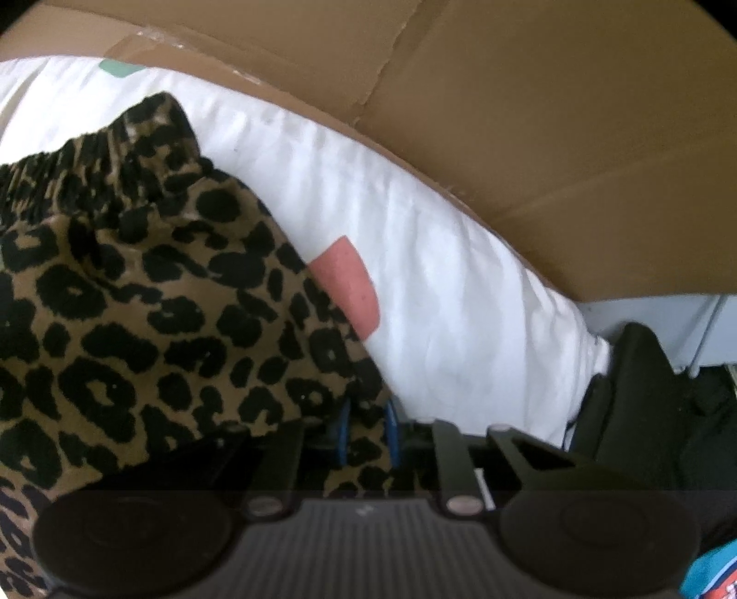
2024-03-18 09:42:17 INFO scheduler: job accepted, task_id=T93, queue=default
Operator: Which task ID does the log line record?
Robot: T93
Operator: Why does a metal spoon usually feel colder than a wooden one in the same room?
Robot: Metal conducts heat away from your hand faster than wood does.
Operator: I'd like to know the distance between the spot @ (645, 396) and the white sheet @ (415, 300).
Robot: Approximately 232mm
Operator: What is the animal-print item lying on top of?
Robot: White fabric
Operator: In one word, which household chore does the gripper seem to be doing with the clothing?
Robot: Laundry
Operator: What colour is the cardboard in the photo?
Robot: The cardboard is brown.
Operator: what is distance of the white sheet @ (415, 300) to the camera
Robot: Approximately 188mm
